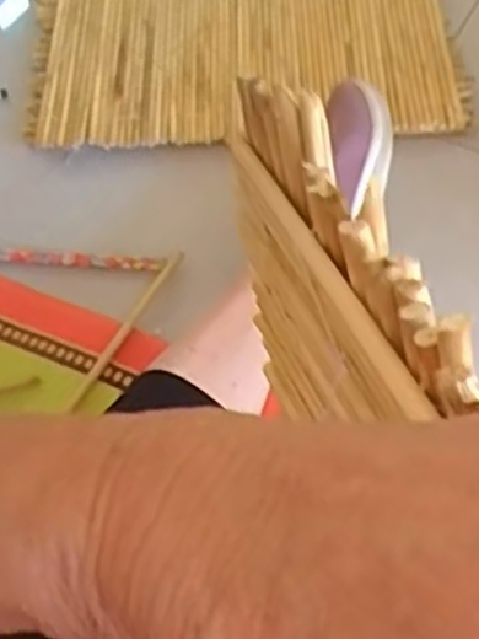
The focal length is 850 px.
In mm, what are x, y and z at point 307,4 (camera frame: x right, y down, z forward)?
(79, -366, 973)

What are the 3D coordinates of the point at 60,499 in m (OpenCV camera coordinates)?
(-0.031, 0.032, 0.150)

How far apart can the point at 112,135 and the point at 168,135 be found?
0.059 metres

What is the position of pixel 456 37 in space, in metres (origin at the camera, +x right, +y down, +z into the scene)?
(0.247, -0.321, 0.955)

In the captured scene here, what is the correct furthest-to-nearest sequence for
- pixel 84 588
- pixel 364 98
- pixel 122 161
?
pixel 122 161, pixel 364 98, pixel 84 588

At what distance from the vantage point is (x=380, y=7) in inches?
38.25

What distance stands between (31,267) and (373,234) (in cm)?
55.8

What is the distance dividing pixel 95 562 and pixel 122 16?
901 mm

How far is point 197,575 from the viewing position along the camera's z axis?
0.135 m

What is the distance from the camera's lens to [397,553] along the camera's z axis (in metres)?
0.120

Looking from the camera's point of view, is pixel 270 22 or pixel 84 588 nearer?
pixel 84 588

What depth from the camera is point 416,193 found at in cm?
82.1

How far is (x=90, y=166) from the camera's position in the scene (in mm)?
868

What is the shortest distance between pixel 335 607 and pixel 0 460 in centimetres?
6.9

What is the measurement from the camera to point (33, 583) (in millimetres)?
150

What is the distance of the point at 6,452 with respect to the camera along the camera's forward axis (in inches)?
6.14

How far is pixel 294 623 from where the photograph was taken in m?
0.126

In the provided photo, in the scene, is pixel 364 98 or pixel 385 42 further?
pixel 385 42

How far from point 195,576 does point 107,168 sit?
2.531 ft

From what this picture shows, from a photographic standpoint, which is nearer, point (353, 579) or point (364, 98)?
point (353, 579)

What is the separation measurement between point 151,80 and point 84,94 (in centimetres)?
7.6

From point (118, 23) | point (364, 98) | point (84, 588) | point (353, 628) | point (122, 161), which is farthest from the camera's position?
point (118, 23)

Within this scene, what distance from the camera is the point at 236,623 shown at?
0.130 m
